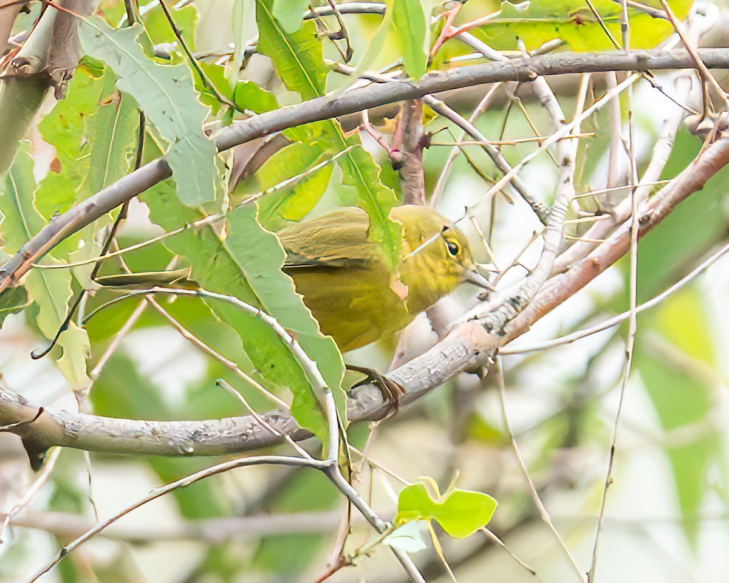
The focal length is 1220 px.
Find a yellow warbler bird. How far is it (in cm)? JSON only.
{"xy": [367, 274], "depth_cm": 43.1}
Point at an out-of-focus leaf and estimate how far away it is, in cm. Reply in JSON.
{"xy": [681, 390], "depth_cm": 52.8}
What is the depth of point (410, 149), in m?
0.478
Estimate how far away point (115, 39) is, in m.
0.302
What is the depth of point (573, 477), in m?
0.549
